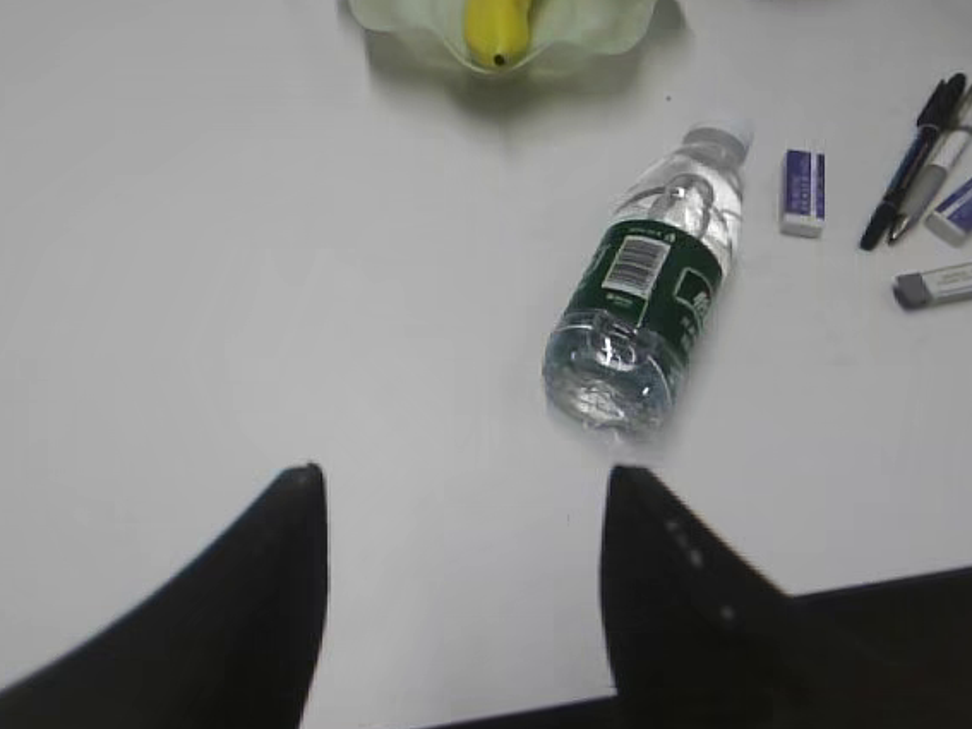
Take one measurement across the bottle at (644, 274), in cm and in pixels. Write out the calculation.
Physical span ≈ 5.6 cm
Endpoints: (595, 254), (713, 303)
Span in pixels = √((713 - 595)² + (303 - 254)²) = 128 px
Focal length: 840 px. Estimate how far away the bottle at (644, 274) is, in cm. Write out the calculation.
Distance from the camera = focal length × physical span / span in pixels = 840 × 5.6 / 128 = 36.8 cm
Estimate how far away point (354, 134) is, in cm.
48.3
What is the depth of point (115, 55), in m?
0.520
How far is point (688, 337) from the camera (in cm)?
35.7
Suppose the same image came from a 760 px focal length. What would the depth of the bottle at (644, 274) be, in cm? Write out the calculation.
Distance from the camera = focal length × physical span / span in pixels = 760 × 5.6 / 128 = 33.2 cm
